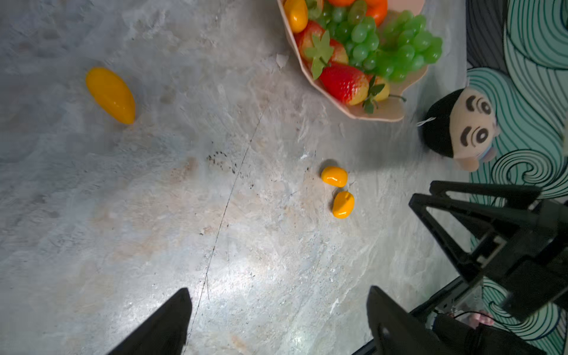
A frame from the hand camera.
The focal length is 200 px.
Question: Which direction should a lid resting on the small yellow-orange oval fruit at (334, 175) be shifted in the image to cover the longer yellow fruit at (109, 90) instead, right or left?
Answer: Left

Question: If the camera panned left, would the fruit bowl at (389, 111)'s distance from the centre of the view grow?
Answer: Yes

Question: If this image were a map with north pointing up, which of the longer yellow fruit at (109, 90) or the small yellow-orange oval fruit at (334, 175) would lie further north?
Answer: The longer yellow fruit

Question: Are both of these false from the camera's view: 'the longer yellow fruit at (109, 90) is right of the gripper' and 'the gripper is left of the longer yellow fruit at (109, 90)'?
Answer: Yes

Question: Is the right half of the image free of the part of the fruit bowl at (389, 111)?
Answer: No

